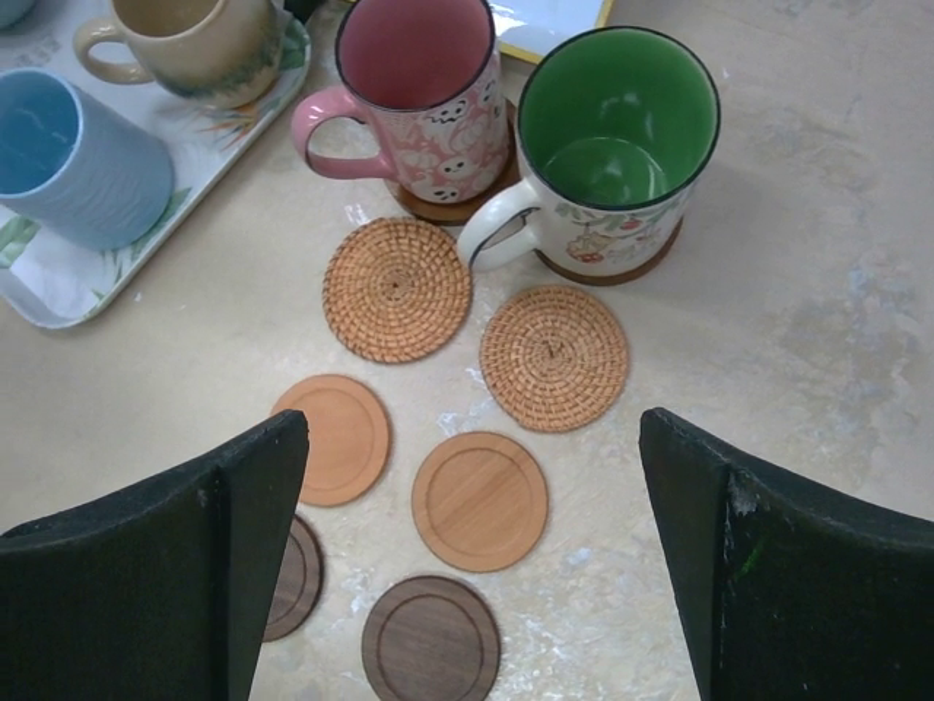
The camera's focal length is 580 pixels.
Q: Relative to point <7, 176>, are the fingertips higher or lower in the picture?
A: lower
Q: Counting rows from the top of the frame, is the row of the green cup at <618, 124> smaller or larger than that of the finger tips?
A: smaller
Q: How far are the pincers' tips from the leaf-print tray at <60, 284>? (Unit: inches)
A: 17.3
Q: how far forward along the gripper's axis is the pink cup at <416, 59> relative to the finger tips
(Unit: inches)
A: 10.5
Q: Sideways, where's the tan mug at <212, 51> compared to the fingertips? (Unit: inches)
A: left 6.8
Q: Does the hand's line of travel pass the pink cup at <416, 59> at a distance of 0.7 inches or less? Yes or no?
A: no
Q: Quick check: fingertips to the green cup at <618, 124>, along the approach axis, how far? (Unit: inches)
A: 10.5
